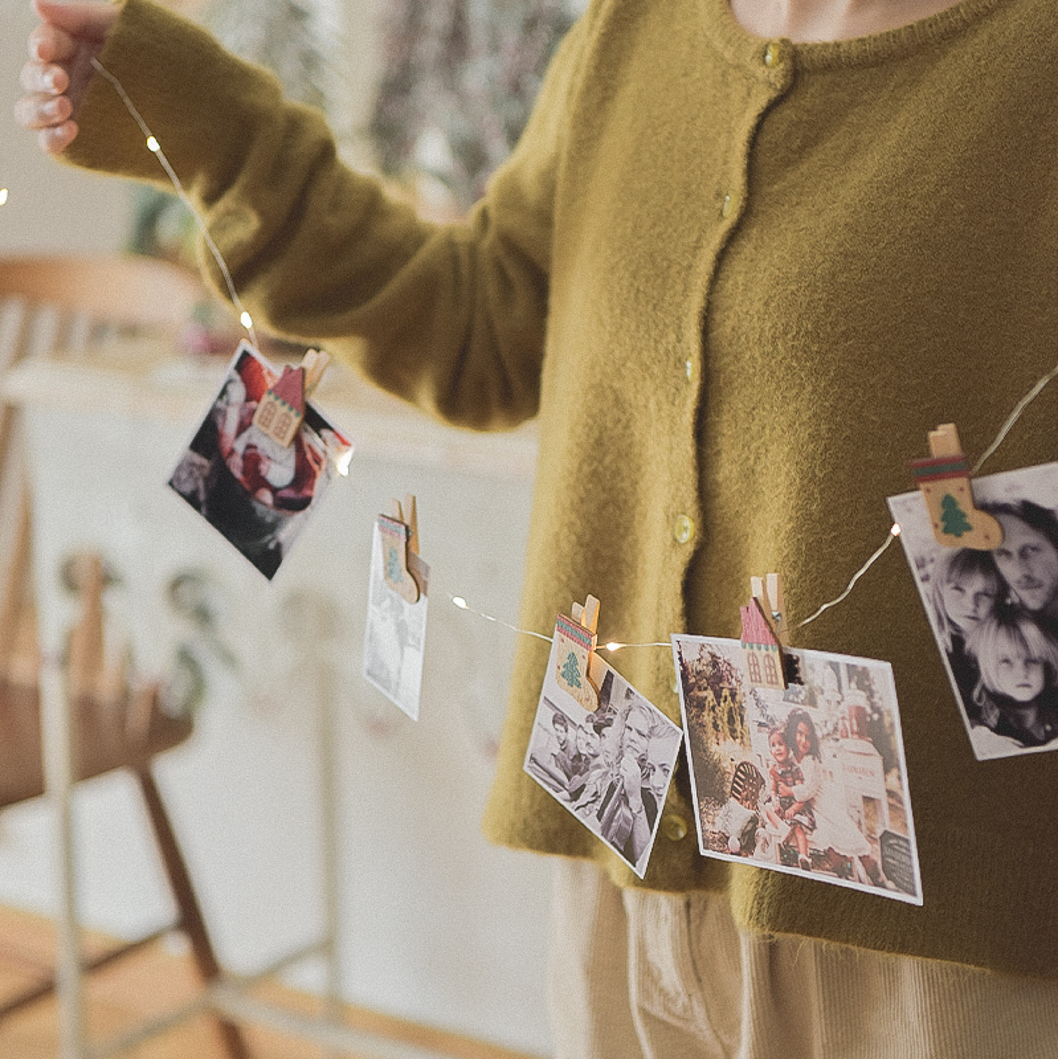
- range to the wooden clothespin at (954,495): 74.7 cm.
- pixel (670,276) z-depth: 88.7 cm.
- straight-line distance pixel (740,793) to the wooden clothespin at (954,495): 15.6 cm.
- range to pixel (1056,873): 81.8 cm.
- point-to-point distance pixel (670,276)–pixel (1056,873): 31.4 cm.
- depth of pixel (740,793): 80.5 cm.
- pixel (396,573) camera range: 86.9 cm.
